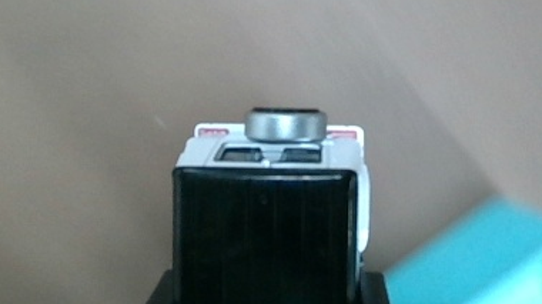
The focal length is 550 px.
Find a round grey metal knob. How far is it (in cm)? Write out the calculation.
Position in the image: (267, 123)
Edge pixels: (246, 125), (325, 125)
Size in the image = 325 - 246 = 79 px
Real size ~ 2.0 cm
Distance = focal length * real size / size in the image = 550 * 2.0 / 79 = 13.9 cm
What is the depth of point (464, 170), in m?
0.318
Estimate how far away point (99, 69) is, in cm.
30.9
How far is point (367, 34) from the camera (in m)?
0.312
